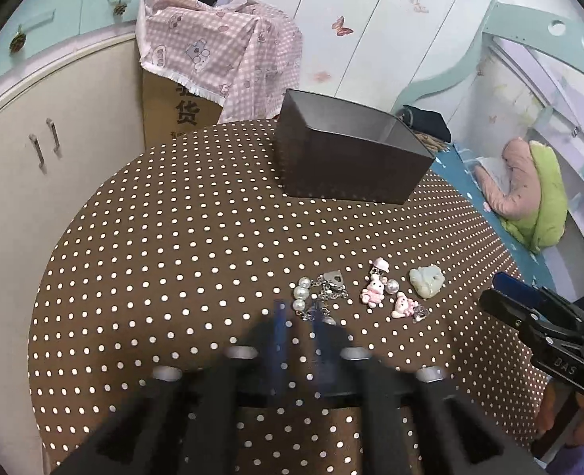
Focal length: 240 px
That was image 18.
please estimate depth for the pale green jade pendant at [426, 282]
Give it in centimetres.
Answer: 18.3 centimetres.
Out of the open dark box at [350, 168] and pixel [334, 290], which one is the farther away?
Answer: The open dark box at [350, 168] is further.
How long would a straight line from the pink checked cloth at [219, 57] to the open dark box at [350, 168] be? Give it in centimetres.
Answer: Approximately 67.7 centimetres.
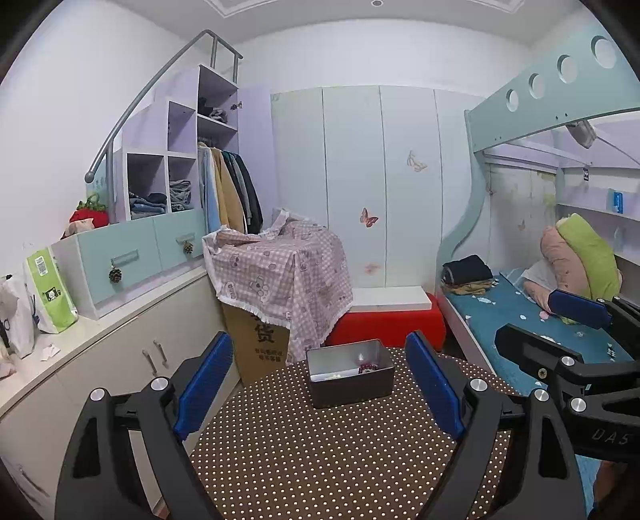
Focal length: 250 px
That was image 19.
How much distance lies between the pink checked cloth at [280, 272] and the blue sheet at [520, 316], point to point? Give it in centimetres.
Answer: They're about 126.6 centimetres apart.
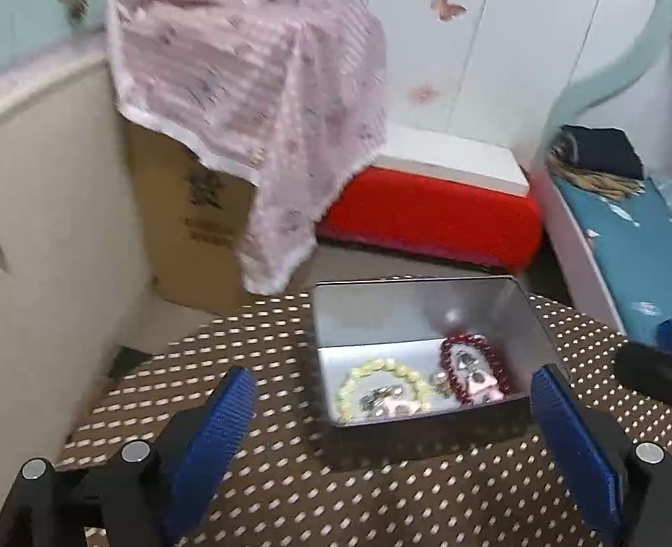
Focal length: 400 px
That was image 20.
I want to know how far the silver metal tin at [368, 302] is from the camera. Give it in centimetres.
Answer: Estimated at 25.8 centimetres.
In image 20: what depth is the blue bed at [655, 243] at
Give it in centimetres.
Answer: It's about 98.1 centimetres away.
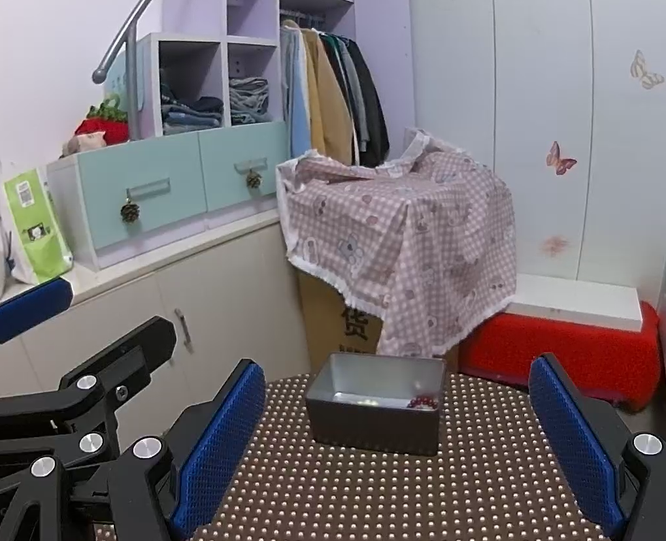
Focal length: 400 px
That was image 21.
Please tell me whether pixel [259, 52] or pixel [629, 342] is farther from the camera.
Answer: Pixel [259, 52], by depth.
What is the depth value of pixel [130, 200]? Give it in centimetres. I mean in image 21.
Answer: Looks like 93.4 centimetres.
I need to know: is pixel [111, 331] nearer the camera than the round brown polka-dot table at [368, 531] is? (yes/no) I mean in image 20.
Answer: no
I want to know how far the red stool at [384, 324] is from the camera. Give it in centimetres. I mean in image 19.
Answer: Close to 145.1 centimetres.
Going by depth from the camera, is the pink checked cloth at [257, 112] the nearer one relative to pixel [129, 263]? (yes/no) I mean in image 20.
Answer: yes
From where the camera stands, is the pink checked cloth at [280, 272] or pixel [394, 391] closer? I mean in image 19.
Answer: That would be pixel [394, 391].
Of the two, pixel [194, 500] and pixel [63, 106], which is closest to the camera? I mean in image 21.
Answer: Pixel [194, 500] is the nearer one.
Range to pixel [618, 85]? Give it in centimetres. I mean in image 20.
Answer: 111.6 centimetres from the camera.
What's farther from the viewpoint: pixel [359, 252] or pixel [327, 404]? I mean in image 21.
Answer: It would be pixel [359, 252].
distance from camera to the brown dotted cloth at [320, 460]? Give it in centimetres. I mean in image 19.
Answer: 27.2 centimetres or so.
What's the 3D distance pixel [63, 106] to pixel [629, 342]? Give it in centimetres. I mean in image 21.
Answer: Just about 202.8 centimetres.
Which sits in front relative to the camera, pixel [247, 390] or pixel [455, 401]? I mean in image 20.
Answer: The nearer one is pixel [247, 390].
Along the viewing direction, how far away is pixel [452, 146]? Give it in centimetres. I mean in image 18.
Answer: I'd estimate 145.0 centimetres.
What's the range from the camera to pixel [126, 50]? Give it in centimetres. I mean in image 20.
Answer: 69.1 centimetres.
